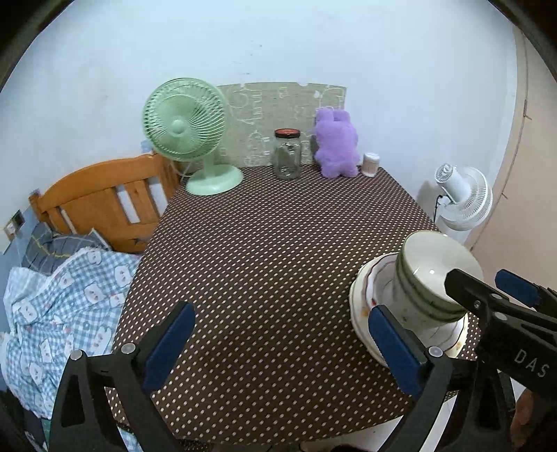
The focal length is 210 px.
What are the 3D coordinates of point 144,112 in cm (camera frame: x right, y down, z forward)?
(-30.6, -29.0, 34.3)

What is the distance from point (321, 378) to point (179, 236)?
0.374 meters

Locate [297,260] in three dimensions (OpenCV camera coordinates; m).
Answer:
(0.029, 0.033, 0.370)

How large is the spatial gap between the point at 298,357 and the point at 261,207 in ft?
1.115

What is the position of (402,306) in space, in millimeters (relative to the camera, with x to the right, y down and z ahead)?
(136, 72, 203)

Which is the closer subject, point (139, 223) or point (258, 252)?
point (258, 252)

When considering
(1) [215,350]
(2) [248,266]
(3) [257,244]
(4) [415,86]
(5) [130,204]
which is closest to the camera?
(1) [215,350]

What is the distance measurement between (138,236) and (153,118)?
592 millimetres

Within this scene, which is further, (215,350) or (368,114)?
(368,114)

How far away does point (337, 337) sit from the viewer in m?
0.266

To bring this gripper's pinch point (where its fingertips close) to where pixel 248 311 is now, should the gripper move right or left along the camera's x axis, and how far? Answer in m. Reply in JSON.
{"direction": "left", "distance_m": 0.046}

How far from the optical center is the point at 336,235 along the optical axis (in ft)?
1.368

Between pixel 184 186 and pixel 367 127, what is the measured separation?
623 millimetres

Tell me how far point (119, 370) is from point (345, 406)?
0.251m

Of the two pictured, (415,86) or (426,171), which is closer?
(415,86)

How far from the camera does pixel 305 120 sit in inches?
22.98

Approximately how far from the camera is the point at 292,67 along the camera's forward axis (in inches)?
18.23

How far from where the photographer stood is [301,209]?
483mm

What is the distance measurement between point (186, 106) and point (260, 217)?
0.961ft

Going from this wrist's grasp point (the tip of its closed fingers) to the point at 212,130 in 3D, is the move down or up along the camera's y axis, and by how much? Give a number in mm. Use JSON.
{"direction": "up", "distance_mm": 273}

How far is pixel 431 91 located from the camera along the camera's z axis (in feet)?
1.610

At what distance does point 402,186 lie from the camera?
778mm

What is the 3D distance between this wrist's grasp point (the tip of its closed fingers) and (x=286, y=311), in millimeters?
180

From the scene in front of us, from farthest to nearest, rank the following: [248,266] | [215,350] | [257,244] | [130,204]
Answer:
[130,204]
[257,244]
[248,266]
[215,350]

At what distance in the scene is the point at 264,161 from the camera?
2.192 ft

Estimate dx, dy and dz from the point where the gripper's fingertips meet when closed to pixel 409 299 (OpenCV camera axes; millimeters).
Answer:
(135, 25, 58)

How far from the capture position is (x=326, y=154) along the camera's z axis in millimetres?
563
